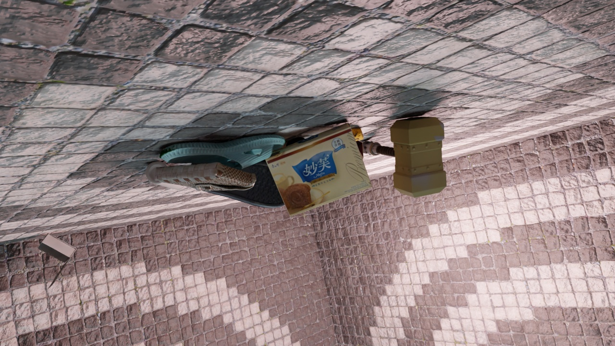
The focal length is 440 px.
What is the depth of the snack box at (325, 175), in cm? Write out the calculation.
Edges: (275, 185), (361, 153)
Physical size across the view: about 21.1 cm
Apparent size = sqrt((361 - 275)^2 + (185 - 153)^2) = 92 px
Depth = focal length * physical size / apparent size = 440 * 21.1 / 92 = 100.9 cm
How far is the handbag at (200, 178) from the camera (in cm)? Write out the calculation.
Edges: (145, 174), (255, 177)
Physical size across the view: about 22.9 cm
Apparent size = sqrt((255 - 145)^2 + (177 - 174)^2) = 110 px
Depth = focal length * physical size / apparent size = 440 * 22.9 / 110 = 91.6 cm
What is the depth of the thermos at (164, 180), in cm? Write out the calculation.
Edges: (145, 175), (187, 187)
Physical size across the view: about 10.9 cm
Apparent size = sqrt((187 - 145)^2 + (187 - 175)^2) = 44 px
Depth = focal length * physical size / apparent size = 440 * 10.9 / 44 = 109.0 cm
